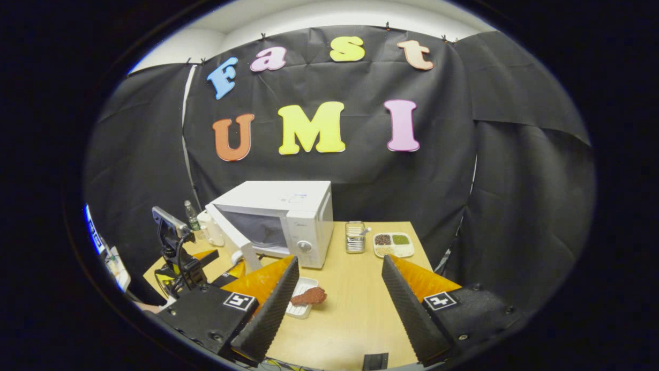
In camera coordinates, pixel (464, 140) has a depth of 0.65m.
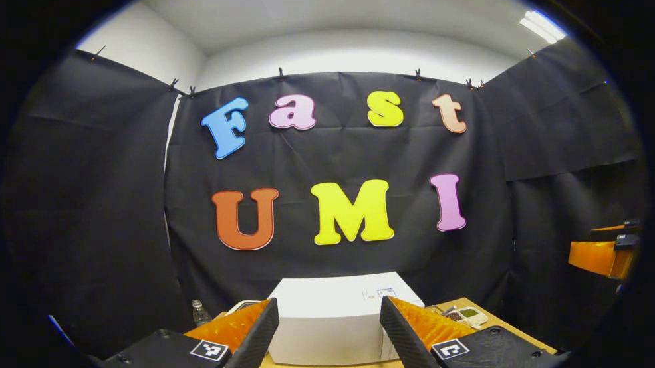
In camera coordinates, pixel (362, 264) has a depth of 0.84m.
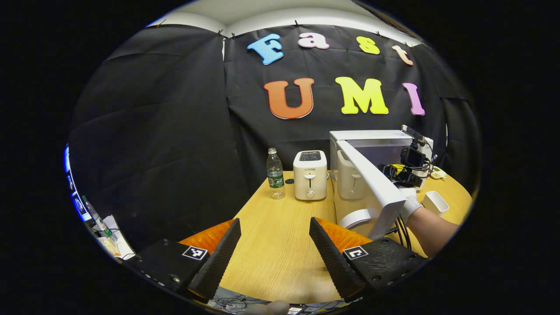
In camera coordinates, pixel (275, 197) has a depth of 0.52m.
